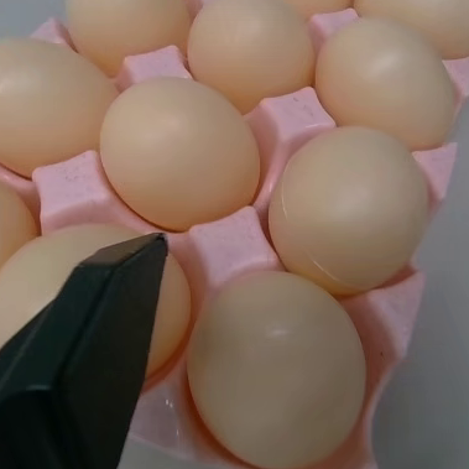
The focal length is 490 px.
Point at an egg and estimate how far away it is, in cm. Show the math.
Pixel: (276, 363)
Edges: (206, 309), (348, 434)
Size in pixels = √((348 - 206)² + (434 - 309)²) = 189 px
Actual size ≈ 3.9 cm
Distance = focal length · actual size / size in pixels = 490 · 3.9 / 189 = 10.1 cm
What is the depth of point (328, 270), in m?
0.110
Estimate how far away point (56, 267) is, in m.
0.097
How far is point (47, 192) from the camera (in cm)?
12.1
